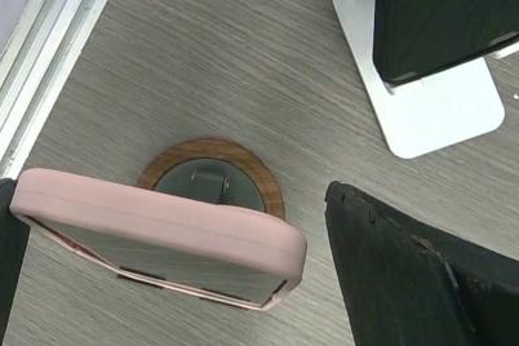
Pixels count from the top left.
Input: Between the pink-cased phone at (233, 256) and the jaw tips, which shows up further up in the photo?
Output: the jaw tips
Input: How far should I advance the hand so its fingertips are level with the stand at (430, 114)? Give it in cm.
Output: 10.6 cm
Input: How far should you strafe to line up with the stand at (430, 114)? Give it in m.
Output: right 0.141 m
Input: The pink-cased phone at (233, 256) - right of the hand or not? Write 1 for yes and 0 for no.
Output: 1
